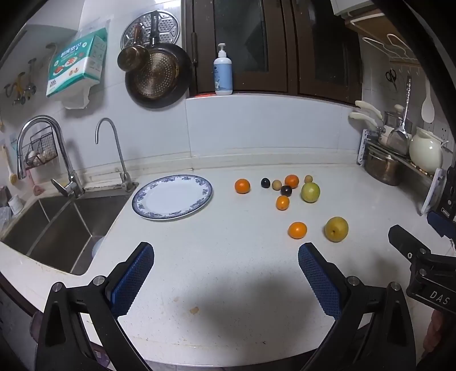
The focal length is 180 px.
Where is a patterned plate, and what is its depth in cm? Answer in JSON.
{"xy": [174, 196], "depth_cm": 45.9}
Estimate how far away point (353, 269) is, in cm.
22.9
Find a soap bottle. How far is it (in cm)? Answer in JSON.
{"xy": [222, 64], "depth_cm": 44.9}
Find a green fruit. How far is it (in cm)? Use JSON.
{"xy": [309, 191], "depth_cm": 39.4}
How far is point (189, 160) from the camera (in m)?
0.601
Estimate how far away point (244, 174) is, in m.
0.560
